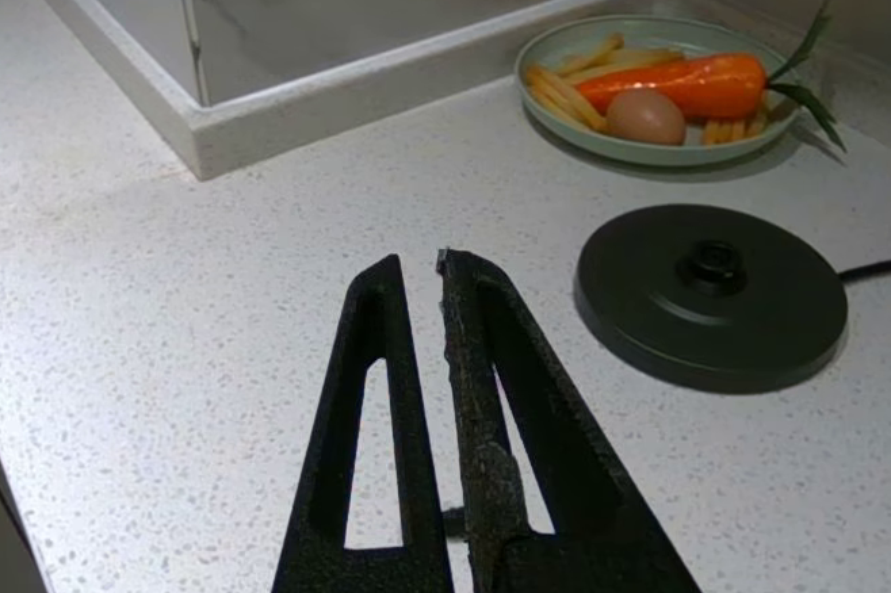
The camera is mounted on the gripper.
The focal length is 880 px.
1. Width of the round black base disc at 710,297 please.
Looks like 5.3 in.
